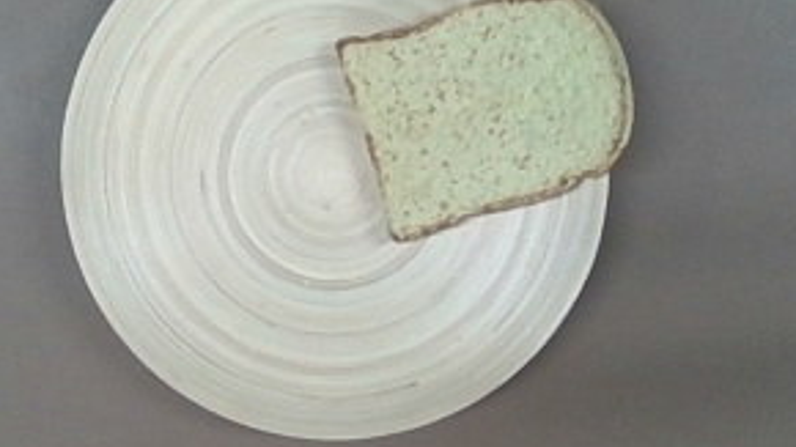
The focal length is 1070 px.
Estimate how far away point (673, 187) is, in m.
0.618
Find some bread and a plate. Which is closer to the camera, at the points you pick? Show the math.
Bread: at (498, 102), depth ~ 56.4 cm
Plate: at (240, 261), depth ~ 62.1 cm
Depths: 56.4 < 62.1
Closer to the camera: bread
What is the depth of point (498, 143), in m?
0.570
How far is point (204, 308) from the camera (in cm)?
62.0
